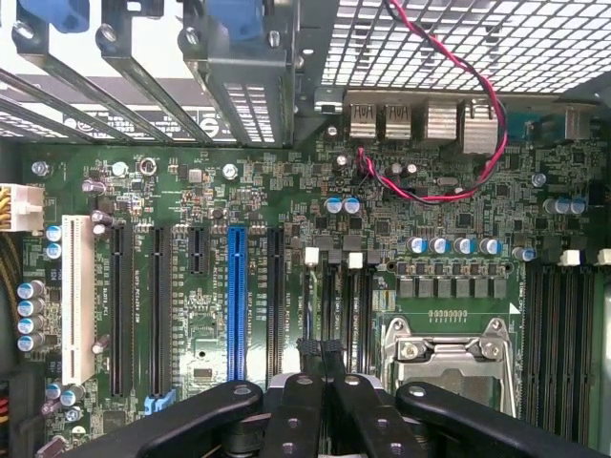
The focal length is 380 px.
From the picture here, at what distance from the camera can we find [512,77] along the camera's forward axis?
152 millimetres

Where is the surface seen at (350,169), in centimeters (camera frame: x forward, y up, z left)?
(20.4, 3.5, -2.5)

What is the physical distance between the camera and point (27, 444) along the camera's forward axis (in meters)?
0.19

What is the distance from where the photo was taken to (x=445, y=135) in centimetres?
17.8

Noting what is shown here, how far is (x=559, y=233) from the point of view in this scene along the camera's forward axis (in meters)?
0.21

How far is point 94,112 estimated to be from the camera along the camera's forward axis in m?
0.14

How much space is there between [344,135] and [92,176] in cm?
13.6

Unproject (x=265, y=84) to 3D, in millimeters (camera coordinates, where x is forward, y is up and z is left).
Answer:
(109, 43, 11)

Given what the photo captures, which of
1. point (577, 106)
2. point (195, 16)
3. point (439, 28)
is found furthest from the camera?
point (577, 106)

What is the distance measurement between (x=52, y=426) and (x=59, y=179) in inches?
5.25

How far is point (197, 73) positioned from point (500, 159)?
174 millimetres

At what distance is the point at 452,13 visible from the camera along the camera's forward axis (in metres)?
0.10

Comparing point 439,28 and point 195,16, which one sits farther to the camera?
point 439,28

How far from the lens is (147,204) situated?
20.0cm

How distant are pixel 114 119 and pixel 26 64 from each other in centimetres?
5.3

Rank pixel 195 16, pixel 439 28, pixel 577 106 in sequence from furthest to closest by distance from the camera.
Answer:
pixel 577 106, pixel 439 28, pixel 195 16

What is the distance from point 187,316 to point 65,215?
0.261 feet

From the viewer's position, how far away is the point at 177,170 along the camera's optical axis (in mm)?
200

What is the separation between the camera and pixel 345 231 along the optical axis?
205 millimetres

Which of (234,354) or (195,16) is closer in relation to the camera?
(195,16)

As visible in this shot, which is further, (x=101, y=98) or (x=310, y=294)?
(x=310, y=294)

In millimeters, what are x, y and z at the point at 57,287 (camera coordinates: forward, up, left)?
(197, -29, 131)
